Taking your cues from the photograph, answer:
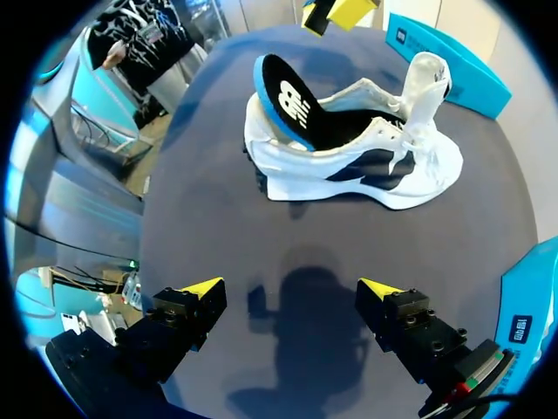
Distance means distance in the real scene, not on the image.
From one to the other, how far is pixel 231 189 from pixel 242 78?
293mm

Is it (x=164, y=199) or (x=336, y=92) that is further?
(x=336, y=92)

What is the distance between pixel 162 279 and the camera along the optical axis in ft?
0.711

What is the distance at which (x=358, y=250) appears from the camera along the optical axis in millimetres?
201

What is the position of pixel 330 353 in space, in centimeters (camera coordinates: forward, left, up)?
(16.9, -4.6, -16.5)

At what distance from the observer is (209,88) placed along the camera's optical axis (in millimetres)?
336

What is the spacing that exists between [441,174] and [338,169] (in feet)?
0.449

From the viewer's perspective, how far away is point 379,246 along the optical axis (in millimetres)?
199

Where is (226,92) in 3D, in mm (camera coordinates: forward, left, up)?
(317, 142, 265)

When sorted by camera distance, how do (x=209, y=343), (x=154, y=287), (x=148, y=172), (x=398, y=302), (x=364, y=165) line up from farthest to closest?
(x=148, y=172) → (x=154, y=287) → (x=209, y=343) → (x=364, y=165) → (x=398, y=302)

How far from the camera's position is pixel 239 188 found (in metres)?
0.242

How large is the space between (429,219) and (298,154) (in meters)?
0.196

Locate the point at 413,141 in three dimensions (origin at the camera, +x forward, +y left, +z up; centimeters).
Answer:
(13.6, -11.6, 6.9)

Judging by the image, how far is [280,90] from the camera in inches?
3.86

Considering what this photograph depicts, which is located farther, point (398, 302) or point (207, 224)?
point (207, 224)

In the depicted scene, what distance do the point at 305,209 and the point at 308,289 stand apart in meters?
0.094

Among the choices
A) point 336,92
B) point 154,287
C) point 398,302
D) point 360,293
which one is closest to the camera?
point 398,302

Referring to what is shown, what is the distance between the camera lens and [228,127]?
280mm

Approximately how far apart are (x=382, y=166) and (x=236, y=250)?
0.623 ft

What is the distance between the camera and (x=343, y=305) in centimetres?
18.5

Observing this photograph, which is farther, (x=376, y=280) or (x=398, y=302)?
(x=376, y=280)

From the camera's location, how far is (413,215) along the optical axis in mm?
203

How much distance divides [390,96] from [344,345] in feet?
0.909
